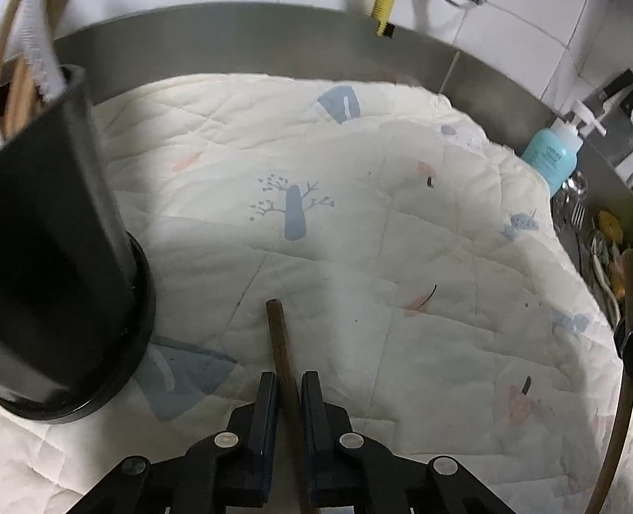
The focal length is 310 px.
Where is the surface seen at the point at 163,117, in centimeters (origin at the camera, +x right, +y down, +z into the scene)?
(-10.6, -10.5, 18.4)

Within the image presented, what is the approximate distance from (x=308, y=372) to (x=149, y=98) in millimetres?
205

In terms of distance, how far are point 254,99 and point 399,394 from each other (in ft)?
0.740

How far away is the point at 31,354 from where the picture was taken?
5.7cm

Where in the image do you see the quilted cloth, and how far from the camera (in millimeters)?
(391,203), 215 millimeters

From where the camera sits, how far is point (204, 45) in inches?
7.01

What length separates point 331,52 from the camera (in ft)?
0.838

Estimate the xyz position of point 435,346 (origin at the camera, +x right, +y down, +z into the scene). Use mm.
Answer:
(65, 46, 152)

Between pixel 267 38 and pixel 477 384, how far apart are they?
0.945ft

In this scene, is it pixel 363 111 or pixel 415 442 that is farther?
pixel 363 111

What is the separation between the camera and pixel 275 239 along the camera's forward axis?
0.563 ft

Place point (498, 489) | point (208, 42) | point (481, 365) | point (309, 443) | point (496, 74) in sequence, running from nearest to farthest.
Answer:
point (309, 443) → point (498, 489) → point (481, 365) → point (208, 42) → point (496, 74)

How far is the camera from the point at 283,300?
149mm

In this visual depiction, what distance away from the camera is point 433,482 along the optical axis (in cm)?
5.6

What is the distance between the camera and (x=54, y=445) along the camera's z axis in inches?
3.01

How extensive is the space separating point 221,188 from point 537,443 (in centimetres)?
25.8

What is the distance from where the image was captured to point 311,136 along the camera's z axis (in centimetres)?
24.3

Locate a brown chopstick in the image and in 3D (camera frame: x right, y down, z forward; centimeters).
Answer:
[282, 343], at (-1.5, 3.8, 13.0)

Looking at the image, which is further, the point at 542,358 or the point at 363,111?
the point at 363,111

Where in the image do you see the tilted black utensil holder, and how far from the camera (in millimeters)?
(42, 273), 55 millimeters
